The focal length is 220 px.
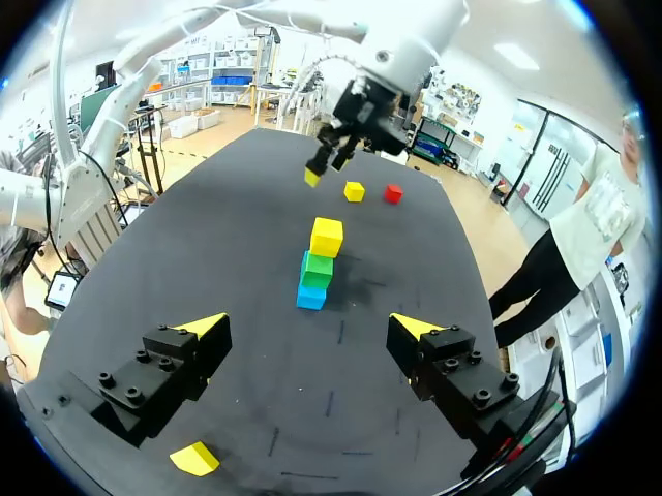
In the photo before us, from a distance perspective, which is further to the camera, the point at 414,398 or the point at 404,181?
the point at 404,181

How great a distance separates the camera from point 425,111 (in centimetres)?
296.7

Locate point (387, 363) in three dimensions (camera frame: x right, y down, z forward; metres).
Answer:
(0.084, 0.147, 0.222)

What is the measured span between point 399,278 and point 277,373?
225mm

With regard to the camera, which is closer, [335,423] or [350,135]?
[335,423]

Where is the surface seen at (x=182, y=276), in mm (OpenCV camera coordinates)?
(-179, 48, 251)

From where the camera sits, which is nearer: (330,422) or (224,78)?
(330,422)

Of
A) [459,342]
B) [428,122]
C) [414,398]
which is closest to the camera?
[459,342]

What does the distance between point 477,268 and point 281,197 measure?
1.426 feet

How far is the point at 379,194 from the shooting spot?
19.32 inches

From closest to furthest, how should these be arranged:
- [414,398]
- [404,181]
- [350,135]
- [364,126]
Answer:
[414,398], [364,126], [350,135], [404,181]

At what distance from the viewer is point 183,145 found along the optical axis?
225.0 centimetres

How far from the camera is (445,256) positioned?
1.245 ft

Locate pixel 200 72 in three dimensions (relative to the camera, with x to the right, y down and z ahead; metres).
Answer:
(-2.300, -3.319, 2.885)

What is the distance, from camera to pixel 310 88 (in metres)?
2.290

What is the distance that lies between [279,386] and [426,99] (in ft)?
13.727

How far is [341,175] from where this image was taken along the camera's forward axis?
0.526 m

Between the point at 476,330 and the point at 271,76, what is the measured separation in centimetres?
416.2

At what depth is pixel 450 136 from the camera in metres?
2.993

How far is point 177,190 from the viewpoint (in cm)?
37.4

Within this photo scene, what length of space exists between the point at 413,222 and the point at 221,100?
464.1cm

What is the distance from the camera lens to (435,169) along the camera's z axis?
2.844 m

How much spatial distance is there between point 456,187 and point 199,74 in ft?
16.394
